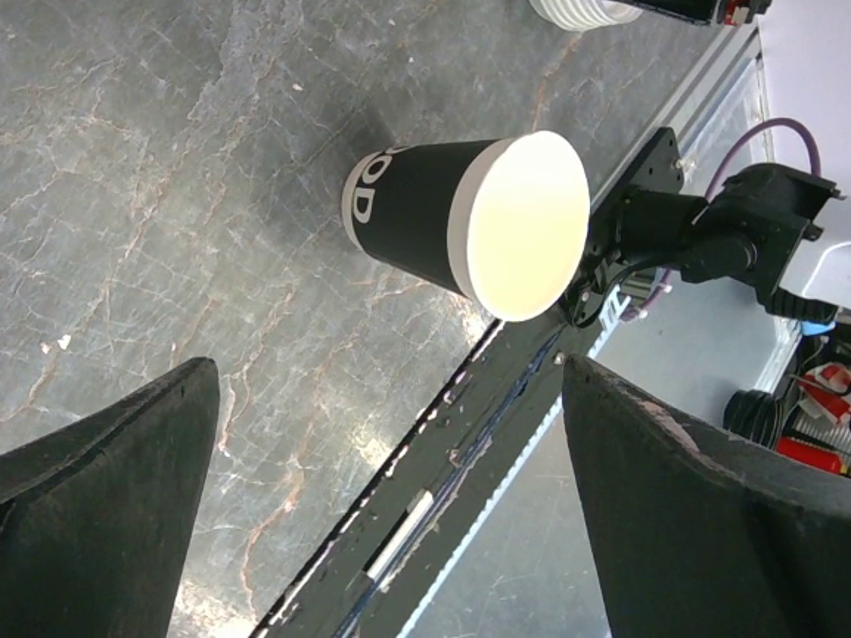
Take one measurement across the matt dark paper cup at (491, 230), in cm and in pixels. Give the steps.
Actual span: about 12.2 cm
Opposite edges: (356, 245), (587, 220)
Span in pixels = sqrt((587 - 356)^2 + (245 - 220)^2) = 232 px
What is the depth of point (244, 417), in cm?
34.1
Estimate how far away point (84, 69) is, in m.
0.26
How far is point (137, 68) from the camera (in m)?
0.27
